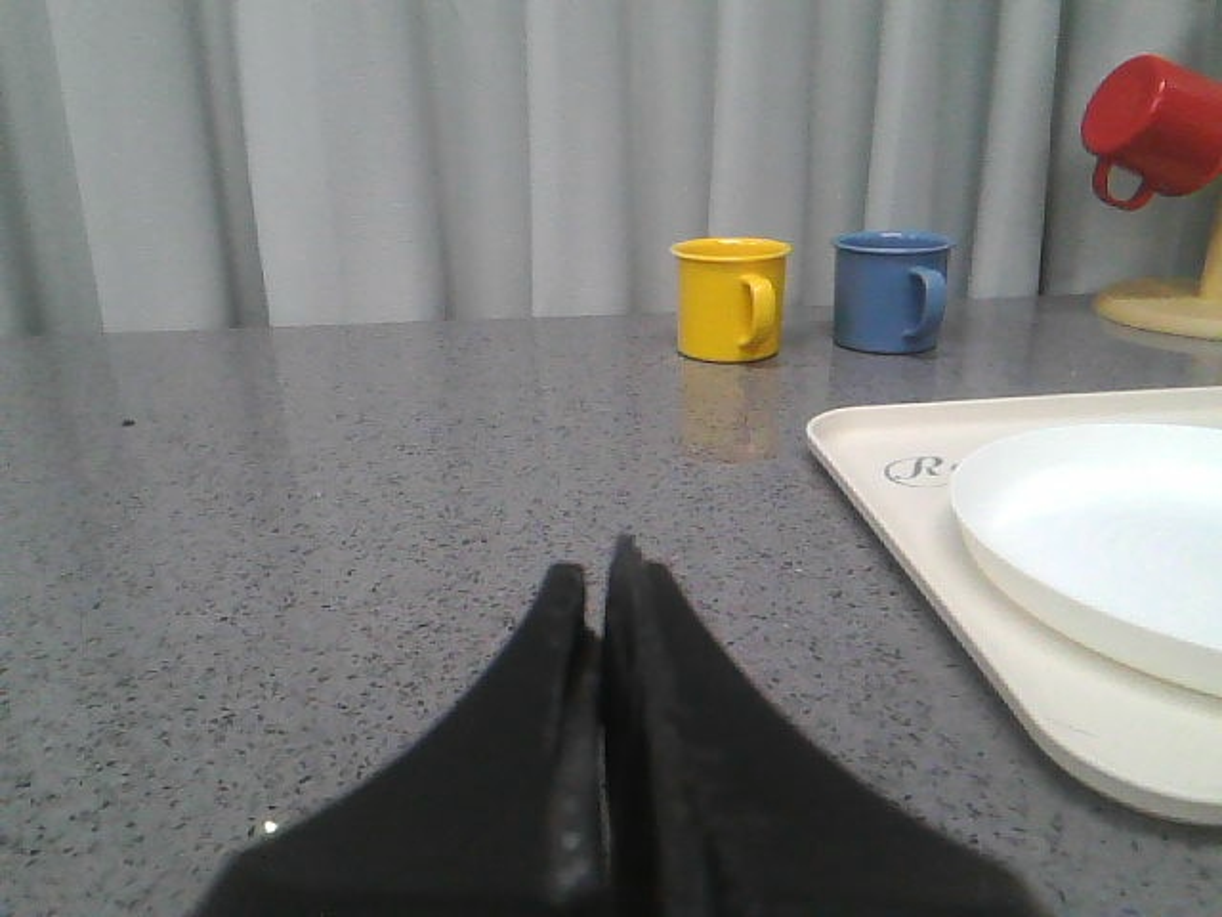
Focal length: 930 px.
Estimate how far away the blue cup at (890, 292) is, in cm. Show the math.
Actual span ≈ 7.4 cm
Edges: (835, 292), (946, 292)
Apparent span = 946 - 835 = 111 px
Depth = focal length × actual span / apparent span = 930 × 7.4 / 111 = 62.0 cm
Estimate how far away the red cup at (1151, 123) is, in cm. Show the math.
Actual span ≈ 9.3 cm
Edges: (1151, 56), (1151, 197)
Apparent span = 197 - 56 = 141 px
Depth = focal length × actual span / apparent span = 930 × 9.3 / 141 = 61.3 cm
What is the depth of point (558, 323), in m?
0.716
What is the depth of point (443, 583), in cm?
33.6
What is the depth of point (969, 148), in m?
0.728
